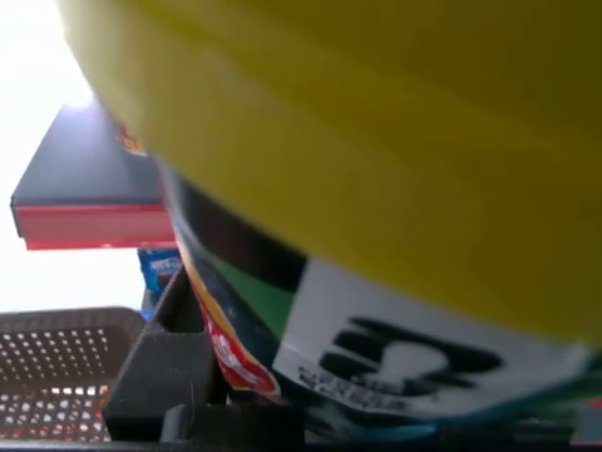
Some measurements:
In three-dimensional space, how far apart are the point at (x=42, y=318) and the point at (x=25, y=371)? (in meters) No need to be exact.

Approximately 0.06 meters.

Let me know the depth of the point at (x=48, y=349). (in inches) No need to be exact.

Approximately 13 inches.

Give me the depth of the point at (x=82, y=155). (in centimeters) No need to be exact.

Approximately 37 centimeters.

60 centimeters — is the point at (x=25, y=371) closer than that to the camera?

Yes.

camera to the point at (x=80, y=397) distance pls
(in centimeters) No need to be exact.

Approximately 34 centimeters.

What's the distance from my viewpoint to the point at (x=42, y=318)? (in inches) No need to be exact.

Approximately 12 inches.

